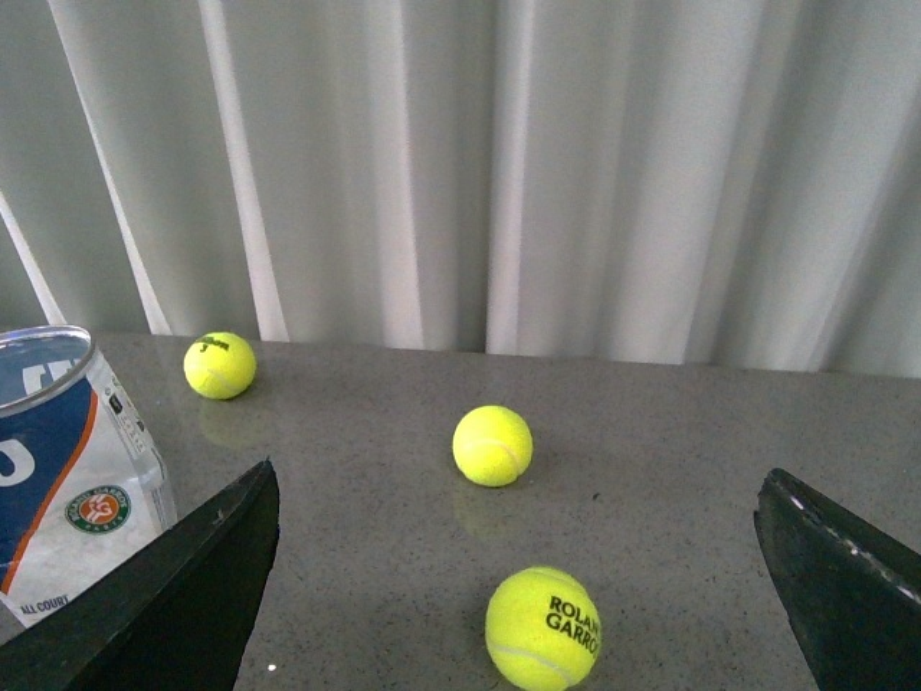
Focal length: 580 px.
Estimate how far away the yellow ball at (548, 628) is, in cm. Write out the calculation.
Real size ≈ 6.7 cm
Opposite edges: (485, 628), (600, 628)
Size in the image = 600 − 485 = 115 px
Distance from the camera = focal length × real size / size in the image = 580 × 6.7 / 115 = 33.8 cm
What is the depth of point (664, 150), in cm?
56.4
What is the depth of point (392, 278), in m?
0.67
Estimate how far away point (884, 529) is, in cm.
46.2
